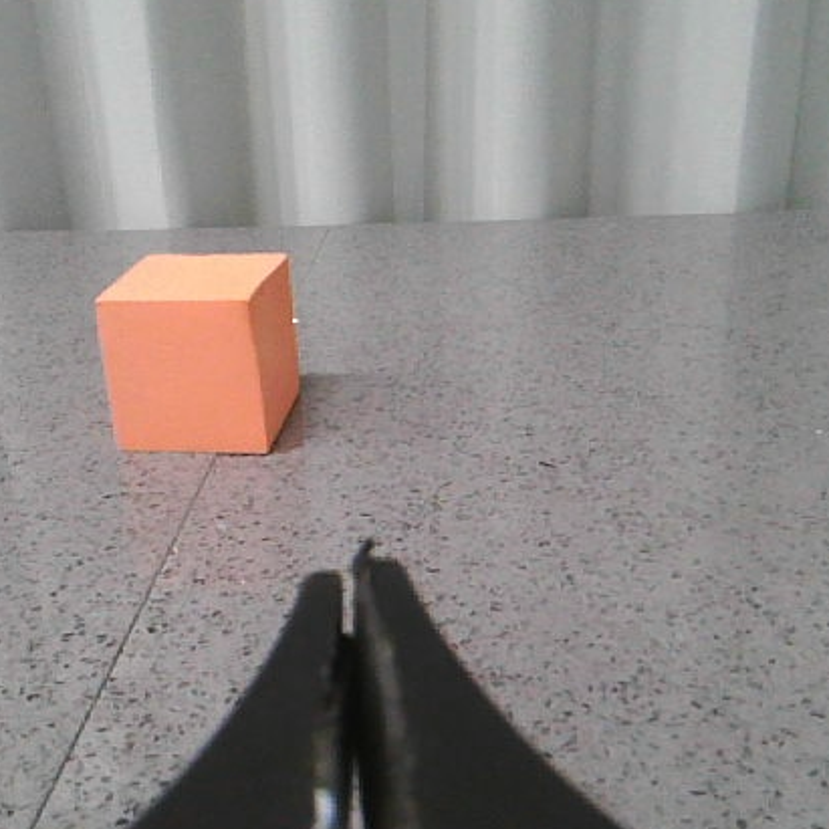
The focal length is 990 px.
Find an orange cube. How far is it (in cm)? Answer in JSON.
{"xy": [196, 349], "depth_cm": 36.5}
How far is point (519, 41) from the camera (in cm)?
63.8
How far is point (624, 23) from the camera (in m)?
0.656
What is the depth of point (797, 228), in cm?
62.1
